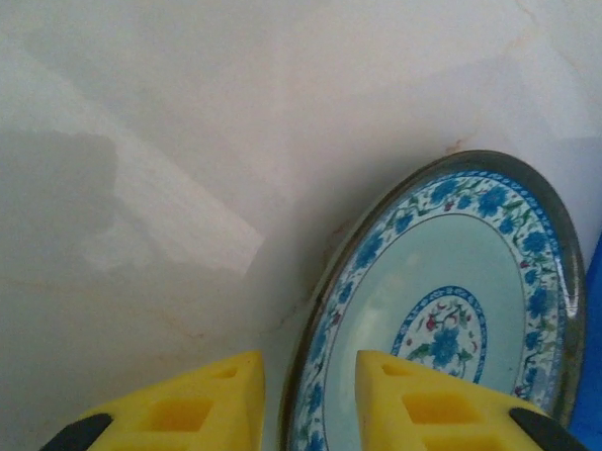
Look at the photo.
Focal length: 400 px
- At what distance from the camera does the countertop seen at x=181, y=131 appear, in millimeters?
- 90 millimeters
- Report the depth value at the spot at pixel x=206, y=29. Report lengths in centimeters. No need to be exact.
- 9 centimeters
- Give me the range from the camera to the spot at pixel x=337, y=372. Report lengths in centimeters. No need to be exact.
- 11 centimeters
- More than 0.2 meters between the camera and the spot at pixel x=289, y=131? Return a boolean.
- false
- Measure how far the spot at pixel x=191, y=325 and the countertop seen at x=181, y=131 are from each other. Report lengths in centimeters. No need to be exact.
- 5 centimeters
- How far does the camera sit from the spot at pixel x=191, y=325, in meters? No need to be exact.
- 0.09 meters
